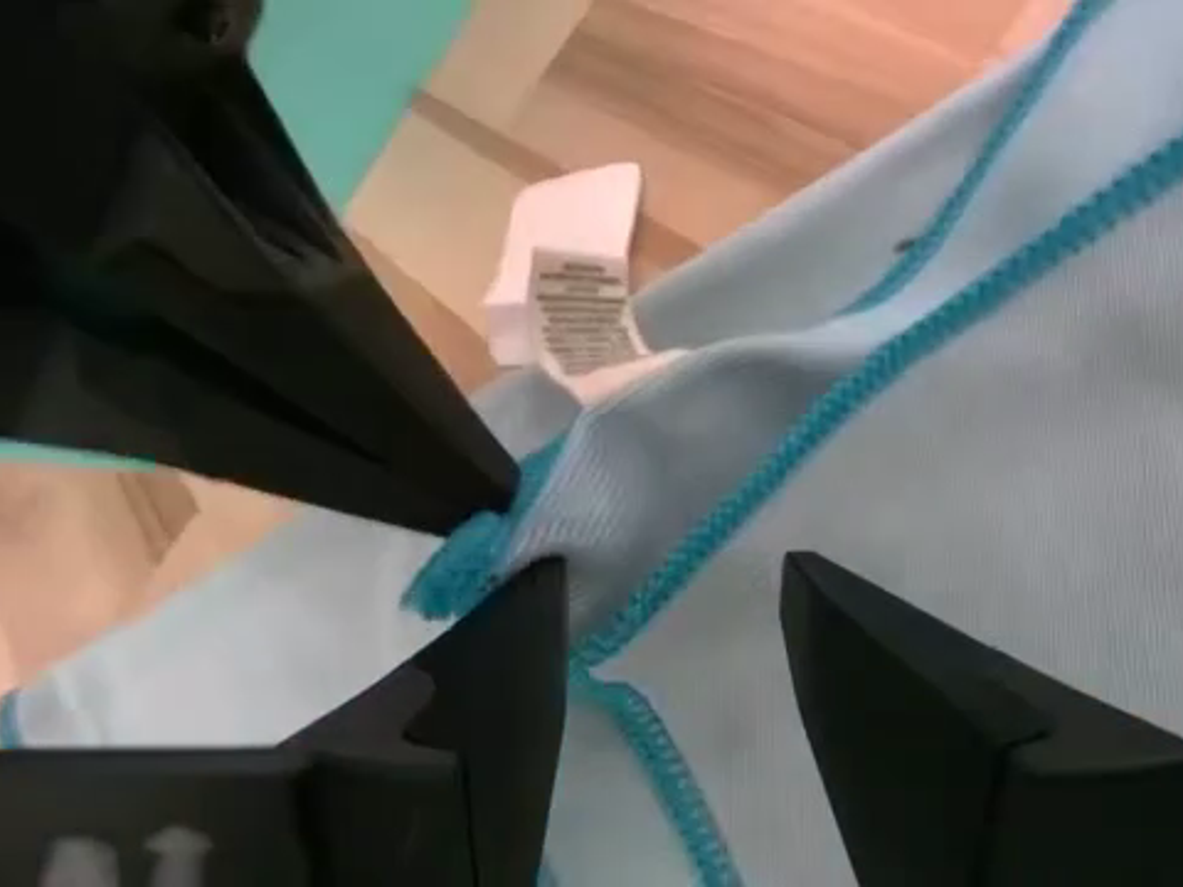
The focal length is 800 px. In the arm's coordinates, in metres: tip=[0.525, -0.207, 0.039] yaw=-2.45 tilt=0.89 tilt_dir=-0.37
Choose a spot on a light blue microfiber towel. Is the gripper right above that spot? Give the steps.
Light blue microfiber towel: at (1083, 420)
Spot straight below the gripper: (763, 628)
Error right in the picture ≈ 0.054 m
Error up in the picture ≈ 0.027 m
Picture right, in the arm's axes = (cos(yaw), sin(yaw)) = (cos(-2.45), sin(-2.45)) = (-0.770, -0.638)
Picture up, in the arm's axes = (-sin(yaw), cos(yaw)) = (0.638, -0.770)
Move = error right × picture right + error up × picture up = 0.054 × (-0.770, -0.638) + 0.027 × (0.638, -0.770) = (-0.024, -0.055) m
New position = tip + move = (0.525, -0.207) + (-0.024, -0.055) = (0.501, -0.262) m
Length of the move = √((-0.024)² + (-0.055)²) = 0.060 m
Lined up (within 0.02 m)? 0.060 ≥ 0.02, so no
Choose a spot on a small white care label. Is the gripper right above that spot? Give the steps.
Small white care label: at (573, 291)
Spot straight below the gripper: (763, 628)
Error right in the picture ≈ -0.029 m
Error up in the picture ≈ 0.070 m
Picture right, in the arm's axes = (cos(yaw), sin(yaw)) = (cos(-2.45), sin(-2.45)) = (-0.770, -0.638)
Picture up, in the arm's axes = (-sin(yaw), cos(yaw)) = (0.638, -0.770)
Move = error right × picture right + error up × picture up = -0.029 × (-0.770, -0.638) + 0.070 × (0.638, -0.770) = (0.067, -0.035) m
New position = tip + move = (0.525, -0.207) + (0.067, -0.035) = (0.592, -0.242) m
Length of the move = √(0.067² + (-0.035)²) = 0.076 m
Lined up (within 0.02 m)? 0.076 ≥ 0.02, so no
